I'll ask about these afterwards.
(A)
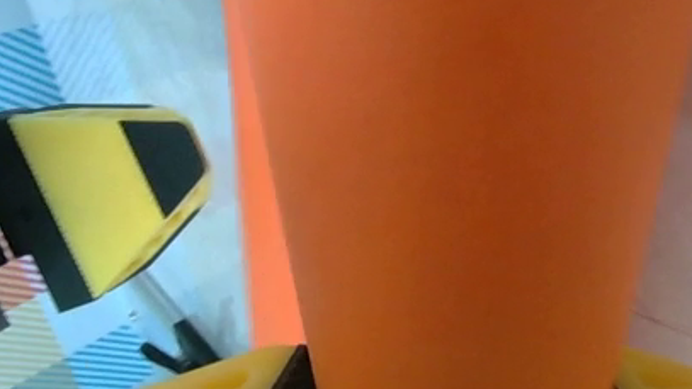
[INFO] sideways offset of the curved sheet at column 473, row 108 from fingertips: right: 0.2 cm
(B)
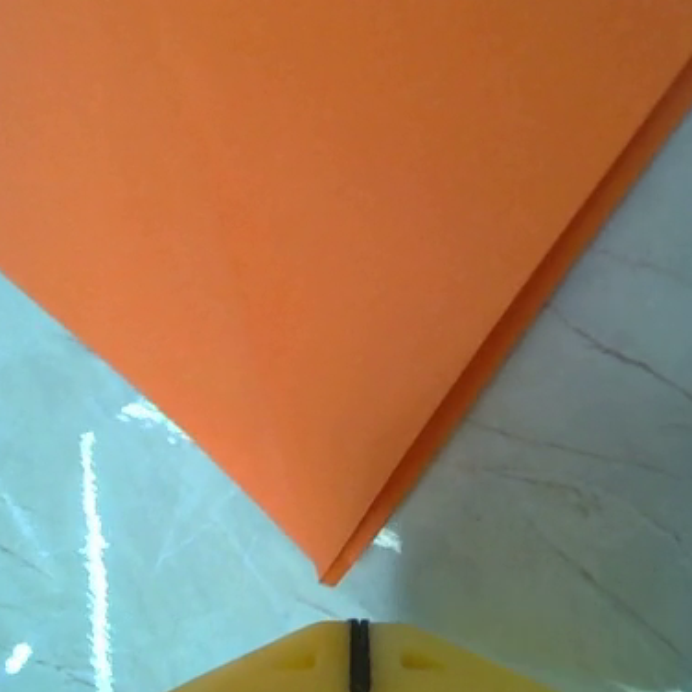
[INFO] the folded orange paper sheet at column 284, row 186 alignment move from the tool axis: left: 0.9 cm, up: 5.8 cm
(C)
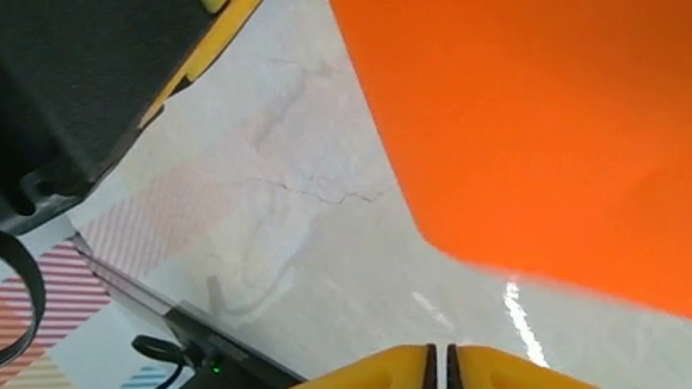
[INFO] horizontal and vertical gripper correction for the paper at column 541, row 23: right: 2.0 cm, up: 3.3 cm
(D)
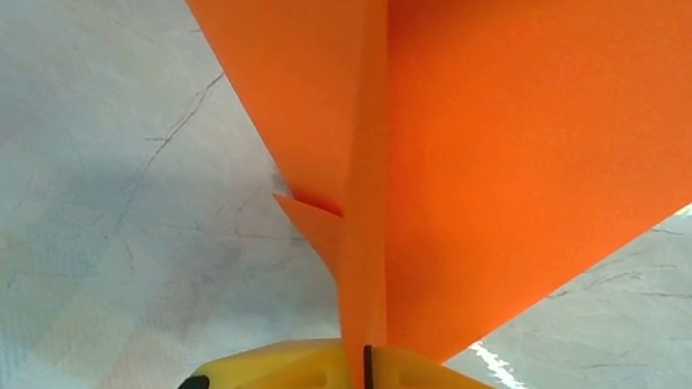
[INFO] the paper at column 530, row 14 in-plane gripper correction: right: 2.7 cm, up: 4.9 cm
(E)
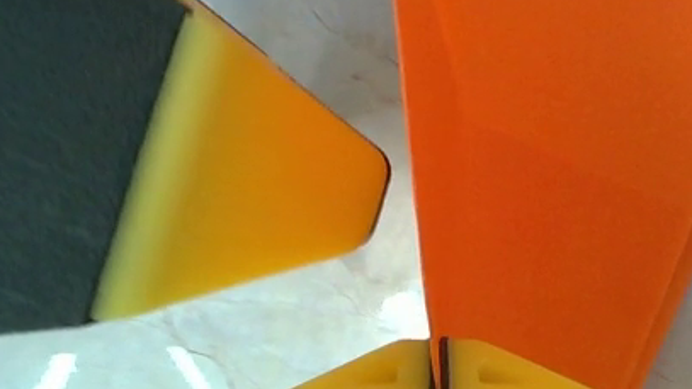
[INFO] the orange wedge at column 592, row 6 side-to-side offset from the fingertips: right: 2.7 cm
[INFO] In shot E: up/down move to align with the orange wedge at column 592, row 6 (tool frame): up: 3.9 cm
